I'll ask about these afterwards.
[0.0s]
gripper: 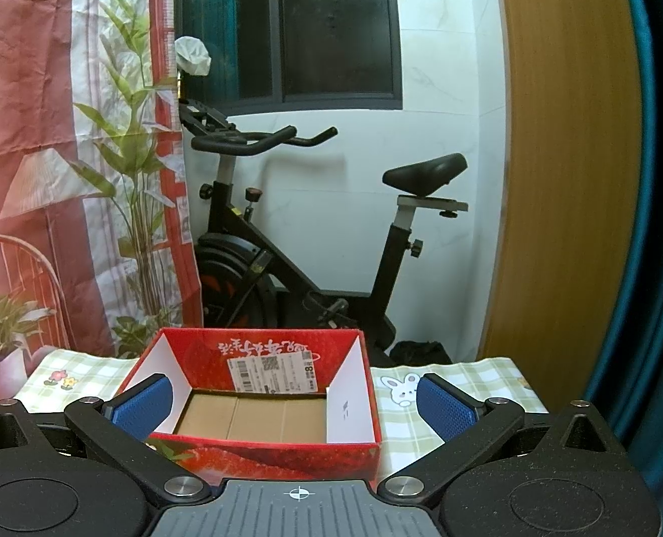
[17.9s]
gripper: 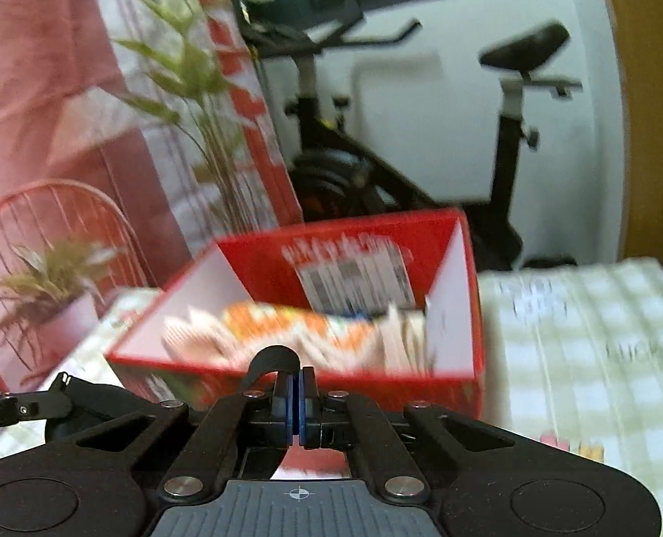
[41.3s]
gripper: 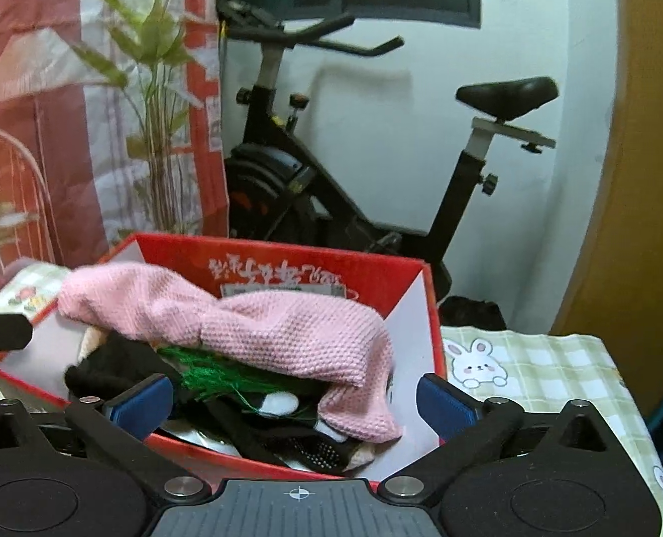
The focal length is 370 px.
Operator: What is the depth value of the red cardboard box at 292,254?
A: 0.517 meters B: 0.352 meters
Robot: B
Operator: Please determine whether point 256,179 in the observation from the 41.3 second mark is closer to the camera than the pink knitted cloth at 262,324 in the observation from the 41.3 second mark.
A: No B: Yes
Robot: A
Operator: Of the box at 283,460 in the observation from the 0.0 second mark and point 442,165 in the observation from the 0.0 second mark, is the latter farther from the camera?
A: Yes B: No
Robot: A
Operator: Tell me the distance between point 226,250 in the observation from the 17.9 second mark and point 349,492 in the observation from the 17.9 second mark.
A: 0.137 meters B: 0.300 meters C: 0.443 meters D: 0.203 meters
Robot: C
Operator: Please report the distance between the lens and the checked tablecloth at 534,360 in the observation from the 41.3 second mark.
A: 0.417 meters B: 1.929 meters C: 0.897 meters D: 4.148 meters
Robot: A
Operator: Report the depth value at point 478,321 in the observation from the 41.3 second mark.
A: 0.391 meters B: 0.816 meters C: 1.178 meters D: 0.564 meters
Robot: C
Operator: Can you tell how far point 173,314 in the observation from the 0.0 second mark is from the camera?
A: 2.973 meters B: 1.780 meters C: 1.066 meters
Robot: C
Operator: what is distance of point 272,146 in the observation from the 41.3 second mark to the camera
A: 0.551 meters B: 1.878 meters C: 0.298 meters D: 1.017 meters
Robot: D
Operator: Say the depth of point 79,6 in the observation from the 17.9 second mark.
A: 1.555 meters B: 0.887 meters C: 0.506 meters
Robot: C
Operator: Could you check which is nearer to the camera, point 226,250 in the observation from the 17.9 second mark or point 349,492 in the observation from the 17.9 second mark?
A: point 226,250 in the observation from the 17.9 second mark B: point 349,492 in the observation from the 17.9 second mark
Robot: B
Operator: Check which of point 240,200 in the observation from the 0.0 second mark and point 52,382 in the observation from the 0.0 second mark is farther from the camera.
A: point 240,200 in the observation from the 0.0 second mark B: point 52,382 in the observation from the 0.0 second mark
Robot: A
